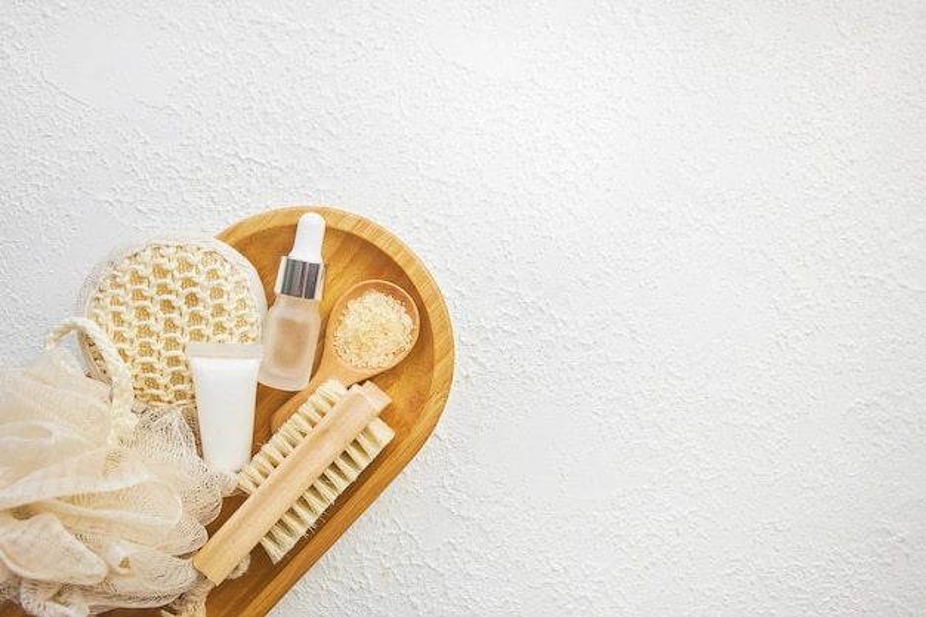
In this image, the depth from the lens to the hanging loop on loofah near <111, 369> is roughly 544 millimeters.
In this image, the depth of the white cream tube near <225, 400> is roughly 565 millimeters.
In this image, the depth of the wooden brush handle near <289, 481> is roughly 557 millimeters.
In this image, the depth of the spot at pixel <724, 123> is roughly 690 millimeters.
